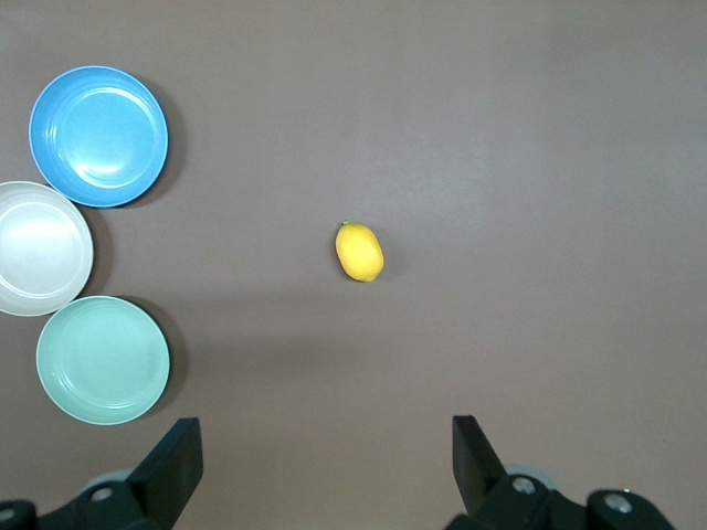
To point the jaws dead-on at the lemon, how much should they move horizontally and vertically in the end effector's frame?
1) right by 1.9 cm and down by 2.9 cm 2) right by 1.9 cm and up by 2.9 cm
2

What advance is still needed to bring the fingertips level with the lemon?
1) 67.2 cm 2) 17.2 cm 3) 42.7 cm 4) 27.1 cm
3

